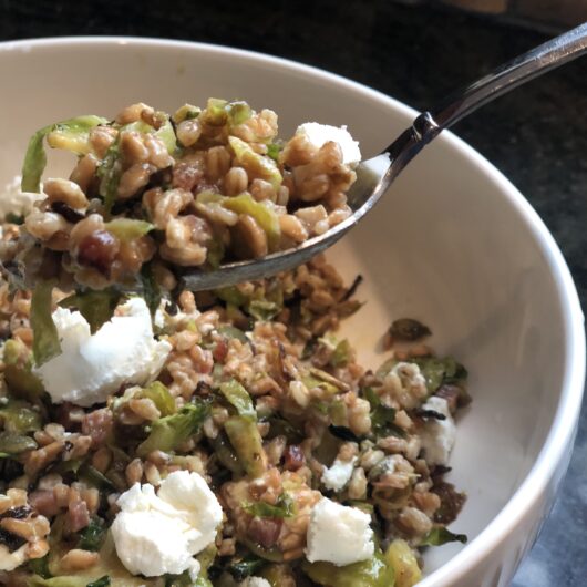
What's the camera's distance to the crumbled goat cheese at (x=102, y=356)? Give it in centimetres. A rough figure will do.
33
Let's figure out how wide the crumbled goat cheese at (x=102, y=356) is. Give it in centimetres. A rough figure will do.
3
From this photo, how wide is the green leafy bit at (x=57, y=140)? Give it in centimetres. A rough figure will do.
1
Estimate how far from the lens the green leafy bit at (x=57, y=140) is. Give it in centimetres. A rough figure will do.
32
